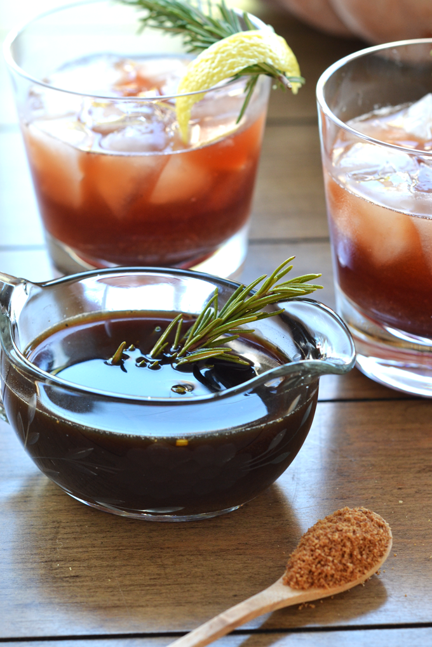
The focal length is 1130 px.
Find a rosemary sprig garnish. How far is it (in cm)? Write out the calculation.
Position in the image: (231, 318)
Opposite edges: (152, 357), (319, 274)
Size in the image = √((319 - 152)² + (357 - 274)²) = 186 px
Actual size ≈ 5.2 cm
Distance from the camera = focal length × actual size / size in the image = 1130 × 5.2 / 186 = 31.6 cm
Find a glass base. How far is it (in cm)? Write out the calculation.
Position in the image: (210, 266)
Opposite edges: (51, 258), (245, 256)
Size in the image = √((245 - 51)² + (258 - 256)²) = 194 px
Actual size ≈ 7.0 cm
Distance from the camera = focal length × actual size / size in the image = 1130 × 7.0 / 194 = 40.8 cm
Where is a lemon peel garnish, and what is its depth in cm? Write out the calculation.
Position in the image: (231, 66)
Opposite edges: (175, 101), (284, 39)
Size in the image = √((284 - 175)² + (101 - 39)²) = 125 px
Actual size ≈ 4.0 cm
Distance from the camera = focal length × actual size / size in the image = 1130 × 4.0 / 125 = 36.2 cm
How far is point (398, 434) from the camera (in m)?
0.343
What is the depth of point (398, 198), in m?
0.332
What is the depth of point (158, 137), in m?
0.373
